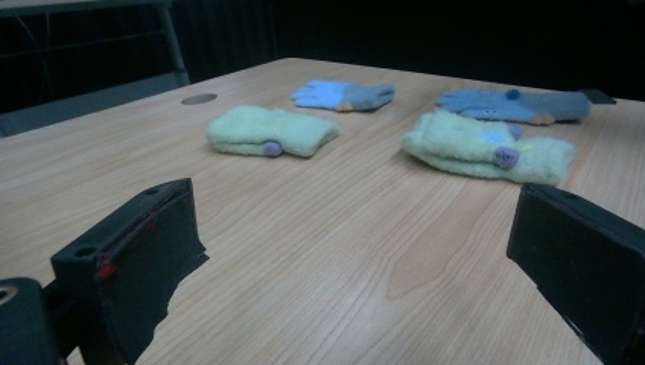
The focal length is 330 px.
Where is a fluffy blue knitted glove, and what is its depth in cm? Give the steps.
Pixel: (336, 95)
Endpoints: (292, 95), (393, 95)
Apparent size = 393 - 292 = 101 px
Real size: about 12.8 cm
Distance = focal length * real size / apparent size = 330 * 12.8 / 101 = 41.8 cm
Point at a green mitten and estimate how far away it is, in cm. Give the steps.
Pixel: (254, 131)
Endpoints: (209, 127), (336, 135)
Apparent size = sqrt((336 - 209)^2 + (135 - 127)^2) = 127 px
Real size: about 11.8 cm
Distance = focal length * real size / apparent size = 330 * 11.8 / 127 = 30.7 cm
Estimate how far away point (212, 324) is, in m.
0.153
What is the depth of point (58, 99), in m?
1.511
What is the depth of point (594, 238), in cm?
6.6
